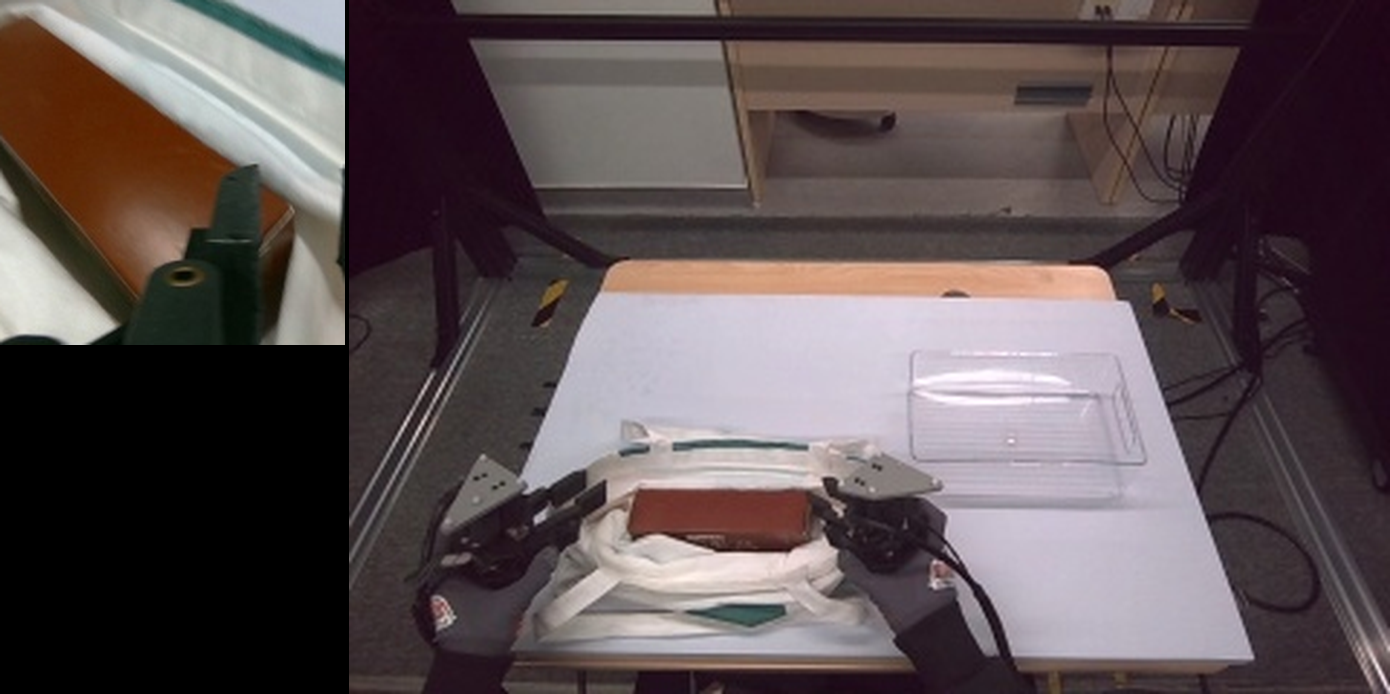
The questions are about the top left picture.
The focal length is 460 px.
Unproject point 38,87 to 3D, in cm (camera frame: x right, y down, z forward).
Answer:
(-5.4, -3.5, 20.4)

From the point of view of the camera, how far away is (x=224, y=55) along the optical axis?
0.644 feet

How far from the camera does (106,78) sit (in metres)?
0.198

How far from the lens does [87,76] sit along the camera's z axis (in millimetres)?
202

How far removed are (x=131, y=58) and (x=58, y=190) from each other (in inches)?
3.17

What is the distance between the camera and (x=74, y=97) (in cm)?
19.4

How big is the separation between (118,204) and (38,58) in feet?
0.336

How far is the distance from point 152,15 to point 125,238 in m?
0.128

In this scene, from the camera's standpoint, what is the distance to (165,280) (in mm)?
70

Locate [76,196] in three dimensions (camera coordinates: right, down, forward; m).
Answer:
(-0.030, 0.008, 0.156)

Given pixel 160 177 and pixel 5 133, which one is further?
pixel 5 133

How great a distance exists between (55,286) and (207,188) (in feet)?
0.208

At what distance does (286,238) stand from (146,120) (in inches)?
2.94

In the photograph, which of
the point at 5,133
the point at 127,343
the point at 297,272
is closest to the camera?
the point at 127,343

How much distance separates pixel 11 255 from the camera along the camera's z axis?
0.174 meters

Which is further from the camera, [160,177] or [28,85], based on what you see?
[28,85]

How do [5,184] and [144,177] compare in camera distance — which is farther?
[5,184]

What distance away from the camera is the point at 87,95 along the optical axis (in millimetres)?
194

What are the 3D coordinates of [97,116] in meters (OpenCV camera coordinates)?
(-0.027, -0.021, 0.182)

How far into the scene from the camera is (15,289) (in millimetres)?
165

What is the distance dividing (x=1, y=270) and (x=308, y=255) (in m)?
0.105

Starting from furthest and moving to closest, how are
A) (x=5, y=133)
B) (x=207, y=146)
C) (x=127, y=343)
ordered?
(x=5, y=133), (x=207, y=146), (x=127, y=343)

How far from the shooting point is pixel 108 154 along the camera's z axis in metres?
0.167
